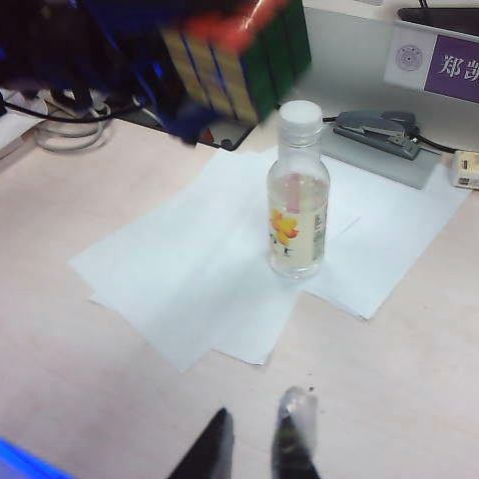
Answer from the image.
1. Does the cube @ (x=232, y=62) sit on the left-hand side of the gripper in this picture? (Y/N)
Y
2. Along the direction of approach, how far does the cube @ (x=232, y=62) lie ahead of the tips?
about 18.3 centimetres
3. vertical offset of the cube @ (x=232, y=62) from the tool axis in the tool frame?
up 3.7 centimetres
